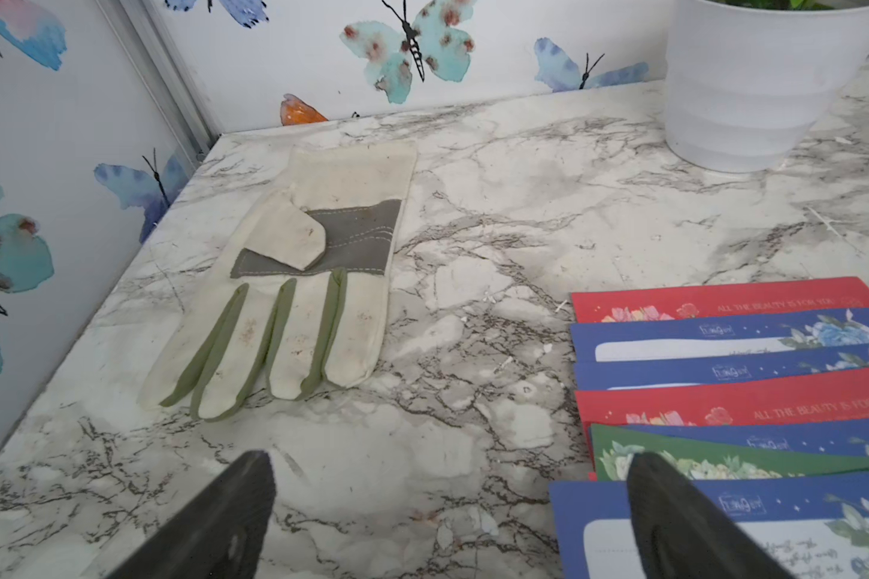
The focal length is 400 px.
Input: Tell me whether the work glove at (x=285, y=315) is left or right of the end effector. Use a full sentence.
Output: The side of the gripper that the work glove is on is the left.
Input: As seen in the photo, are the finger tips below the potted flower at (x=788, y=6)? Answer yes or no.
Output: Yes.
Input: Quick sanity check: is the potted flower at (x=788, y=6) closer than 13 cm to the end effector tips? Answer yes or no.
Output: no
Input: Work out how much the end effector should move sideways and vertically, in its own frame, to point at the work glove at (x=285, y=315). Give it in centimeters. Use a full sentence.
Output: It's 9.9 cm left and 6.6 cm down in the gripper's frame.
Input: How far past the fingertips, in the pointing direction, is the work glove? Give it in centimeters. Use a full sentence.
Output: The fingertips would draw level with the work glove after a forward move of 14.3 cm.
